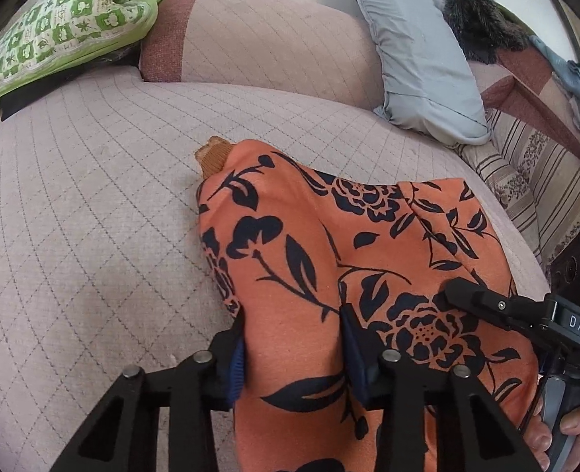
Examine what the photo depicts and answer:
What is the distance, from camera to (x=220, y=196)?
5.39 inches

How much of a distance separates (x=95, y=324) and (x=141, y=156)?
0.586ft

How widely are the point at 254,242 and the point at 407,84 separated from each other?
1.512 feet

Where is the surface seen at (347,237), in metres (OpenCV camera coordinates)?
(0.040, 0.001, 0.167)

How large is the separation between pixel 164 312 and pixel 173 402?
0.105 m

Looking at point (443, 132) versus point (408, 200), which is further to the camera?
point (443, 132)

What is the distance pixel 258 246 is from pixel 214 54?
452 millimetres

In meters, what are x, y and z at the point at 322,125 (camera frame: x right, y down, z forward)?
(0.050, -0.175, 0.357)

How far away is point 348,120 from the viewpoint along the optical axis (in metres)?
0.402

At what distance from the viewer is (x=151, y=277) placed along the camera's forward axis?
0.155 meters

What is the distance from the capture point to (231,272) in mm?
116

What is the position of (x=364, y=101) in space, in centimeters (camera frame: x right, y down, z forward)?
(17.7, -32.8, 51.0)

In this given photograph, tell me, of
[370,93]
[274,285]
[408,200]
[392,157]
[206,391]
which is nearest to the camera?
[206,391]

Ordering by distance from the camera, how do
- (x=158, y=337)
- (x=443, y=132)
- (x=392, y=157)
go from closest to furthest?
(x=158, y=337) < (x=392, y=157) < (x=443, y=132)

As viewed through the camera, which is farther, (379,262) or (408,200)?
(408,200)

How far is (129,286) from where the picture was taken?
0.145 meters

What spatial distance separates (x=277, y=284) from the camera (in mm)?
107

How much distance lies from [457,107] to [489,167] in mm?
206

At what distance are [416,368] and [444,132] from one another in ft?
1.743

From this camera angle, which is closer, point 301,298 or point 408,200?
point 301,298

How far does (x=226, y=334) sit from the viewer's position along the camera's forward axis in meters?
0.093

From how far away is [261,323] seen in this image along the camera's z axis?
0.099m

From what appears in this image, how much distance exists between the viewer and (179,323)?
144 millimetres
